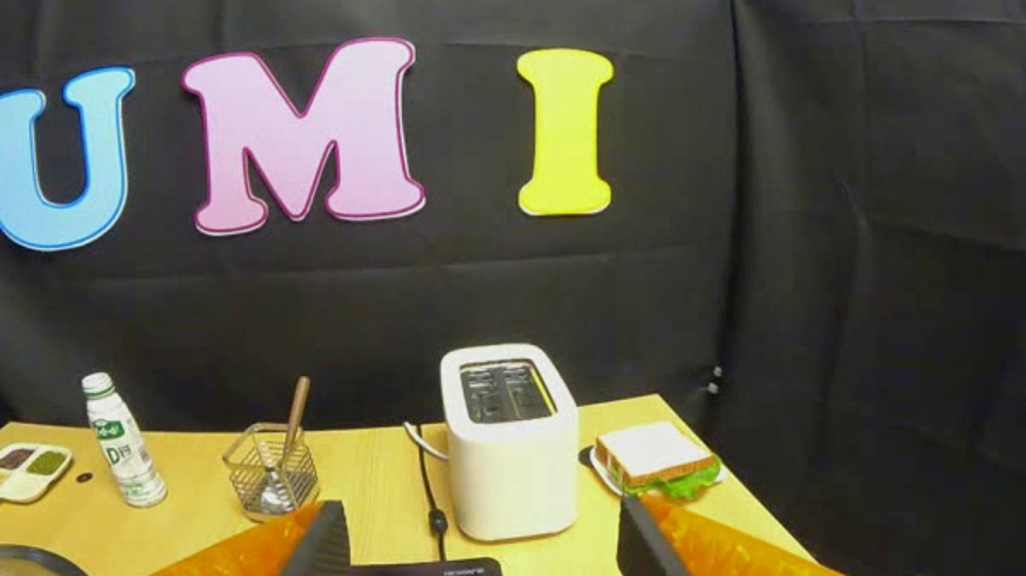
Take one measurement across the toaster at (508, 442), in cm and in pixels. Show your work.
Physical size ≈ 11.8 cm
Edge pixels: (448, 445), (578, 439)
Size in the image = √((578 - 448)² + (445 - 439)²) = 130 px
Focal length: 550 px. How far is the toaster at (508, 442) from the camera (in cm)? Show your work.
Distance from the camera = focal length · physical size / size in the image = 550 · 11.8 / 130 = 49.9 cm
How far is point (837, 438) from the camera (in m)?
0.765
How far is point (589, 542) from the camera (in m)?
0.482
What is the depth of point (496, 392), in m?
0.546
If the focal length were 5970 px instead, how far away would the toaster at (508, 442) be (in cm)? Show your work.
Distance from the camera = focal length · physical size / size in the image = 5970 · 11.8 / 130 = 541.9 cm
